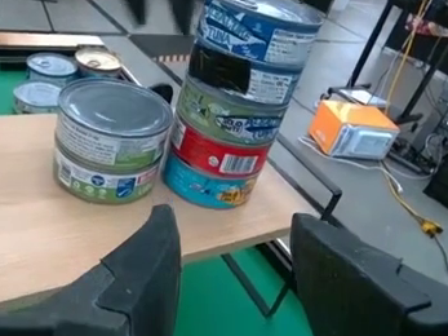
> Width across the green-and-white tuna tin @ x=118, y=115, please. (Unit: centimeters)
7.5 cm
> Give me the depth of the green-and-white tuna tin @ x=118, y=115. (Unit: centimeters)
30.1 cm
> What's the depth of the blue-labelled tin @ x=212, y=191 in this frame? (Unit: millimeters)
333 mm
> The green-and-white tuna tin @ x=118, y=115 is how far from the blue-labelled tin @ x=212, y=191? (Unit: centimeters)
9.5 cm
